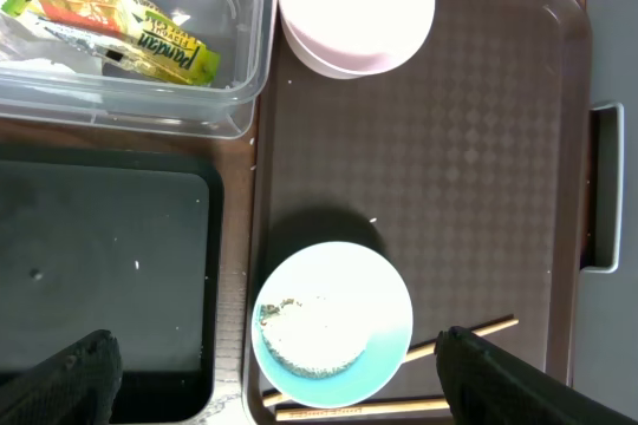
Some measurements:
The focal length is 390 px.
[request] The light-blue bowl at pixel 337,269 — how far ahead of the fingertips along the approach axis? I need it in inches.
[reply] 7.3 in
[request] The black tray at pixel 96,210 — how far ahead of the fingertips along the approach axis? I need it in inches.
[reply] 7.5 in
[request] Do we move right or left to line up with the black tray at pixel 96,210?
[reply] Left
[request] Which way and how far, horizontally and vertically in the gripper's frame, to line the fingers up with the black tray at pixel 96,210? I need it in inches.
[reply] Left by 5.4 in / down by 2.2 in
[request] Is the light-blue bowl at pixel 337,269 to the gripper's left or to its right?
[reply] Right
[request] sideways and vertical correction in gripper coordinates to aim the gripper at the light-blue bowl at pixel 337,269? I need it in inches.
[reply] Right by 1.9 in / down by 4.1 in
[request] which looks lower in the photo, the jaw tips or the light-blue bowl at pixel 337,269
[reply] The jaw tips
